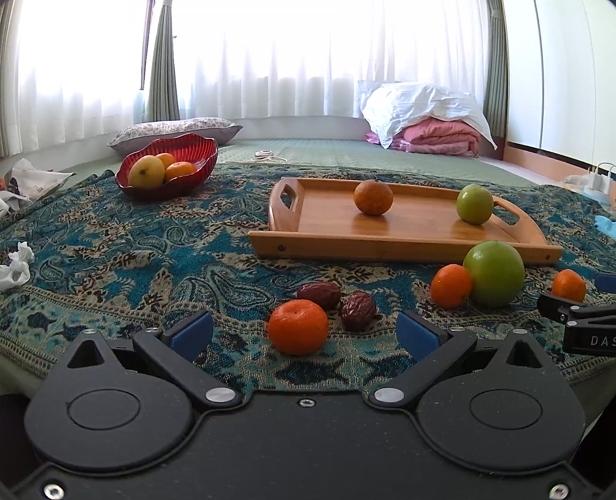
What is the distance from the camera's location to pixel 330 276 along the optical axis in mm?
246

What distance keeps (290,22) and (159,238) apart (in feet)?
5.743

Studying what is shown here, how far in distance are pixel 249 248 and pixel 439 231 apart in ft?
0.765

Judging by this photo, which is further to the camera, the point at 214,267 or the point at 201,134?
the point at 201,134

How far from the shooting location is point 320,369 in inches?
5.99

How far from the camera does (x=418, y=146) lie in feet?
4.384

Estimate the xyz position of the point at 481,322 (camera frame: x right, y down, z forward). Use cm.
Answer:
(13.3, 6.1, 18.3)

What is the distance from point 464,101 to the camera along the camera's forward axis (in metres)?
1.315

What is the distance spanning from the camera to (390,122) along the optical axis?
4.486 ft

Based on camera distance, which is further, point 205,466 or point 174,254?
point 174,254

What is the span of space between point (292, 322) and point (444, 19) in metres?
2.147

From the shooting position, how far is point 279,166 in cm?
73.5

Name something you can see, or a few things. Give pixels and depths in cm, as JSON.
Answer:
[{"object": "small tangerine", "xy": [297, 327], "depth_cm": 15.5}, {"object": "red bowl", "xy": [191, 154], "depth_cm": 60.4}, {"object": "pillow", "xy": [180, 128], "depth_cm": 124.8}]

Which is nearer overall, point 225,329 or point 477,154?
point 225,329

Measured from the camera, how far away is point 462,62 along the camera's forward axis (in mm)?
1450

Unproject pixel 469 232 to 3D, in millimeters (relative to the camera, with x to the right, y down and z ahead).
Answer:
(215, -12, 337)

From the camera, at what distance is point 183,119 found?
1.670 m

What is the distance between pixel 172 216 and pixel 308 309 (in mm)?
302
